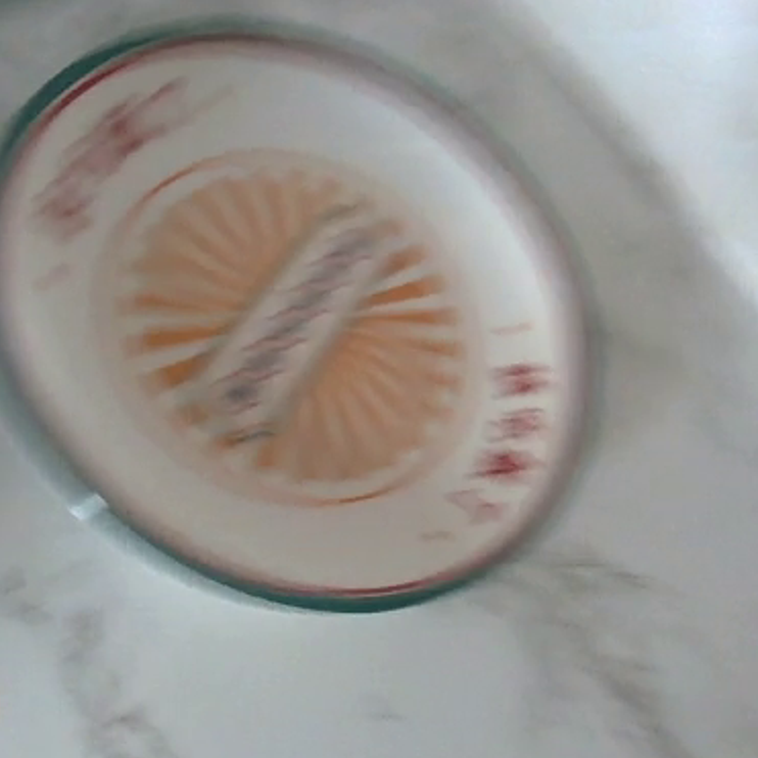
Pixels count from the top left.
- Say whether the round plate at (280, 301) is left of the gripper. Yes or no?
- yes
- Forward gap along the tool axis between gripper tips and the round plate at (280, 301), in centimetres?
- 17.6 centimetres
